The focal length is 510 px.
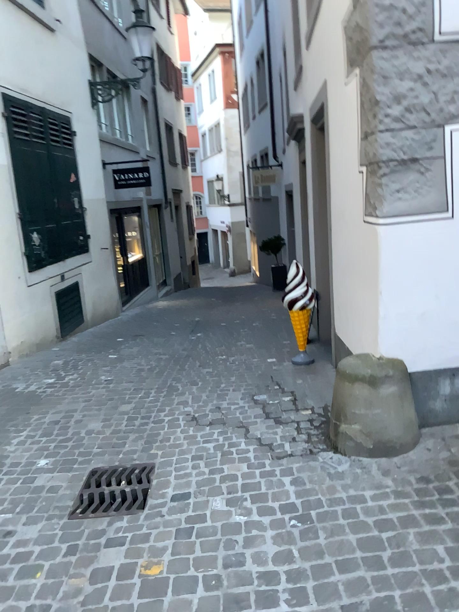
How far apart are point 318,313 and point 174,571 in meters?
3.18

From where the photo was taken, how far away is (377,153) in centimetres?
258

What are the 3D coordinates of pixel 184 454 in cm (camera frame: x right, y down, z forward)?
(-25, 89, 292)

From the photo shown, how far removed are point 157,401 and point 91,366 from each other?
1.39m

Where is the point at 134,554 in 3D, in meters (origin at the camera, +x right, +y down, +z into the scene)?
(-0.38, 1.04, 2.08)

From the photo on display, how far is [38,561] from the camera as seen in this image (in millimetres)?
2102

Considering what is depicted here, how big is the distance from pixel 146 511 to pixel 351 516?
0.94 metres

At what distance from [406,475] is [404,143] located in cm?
162

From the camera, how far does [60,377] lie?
182 inches

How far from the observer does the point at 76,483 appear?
8.99 feet

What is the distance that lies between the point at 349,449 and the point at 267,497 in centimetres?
56

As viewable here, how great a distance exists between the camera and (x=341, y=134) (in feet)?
10.2

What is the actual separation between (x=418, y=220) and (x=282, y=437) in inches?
56.0

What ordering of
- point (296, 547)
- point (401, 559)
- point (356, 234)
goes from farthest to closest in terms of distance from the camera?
1. point (356, 234)
2. point (296, 547)
3. point (401, 559)

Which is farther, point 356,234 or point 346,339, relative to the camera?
point 346,339

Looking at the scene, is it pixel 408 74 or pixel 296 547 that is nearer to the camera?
pixel 296 547

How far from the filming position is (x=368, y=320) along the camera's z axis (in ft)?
9.24

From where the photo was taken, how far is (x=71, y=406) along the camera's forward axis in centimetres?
387

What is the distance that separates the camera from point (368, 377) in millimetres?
2619

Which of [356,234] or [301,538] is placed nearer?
[301,538]

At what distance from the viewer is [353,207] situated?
3209 millimetres

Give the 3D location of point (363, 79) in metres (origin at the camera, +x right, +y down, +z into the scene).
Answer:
(0.70, -1.14, 2.63)

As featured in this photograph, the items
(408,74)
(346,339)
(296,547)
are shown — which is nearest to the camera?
(296,547)
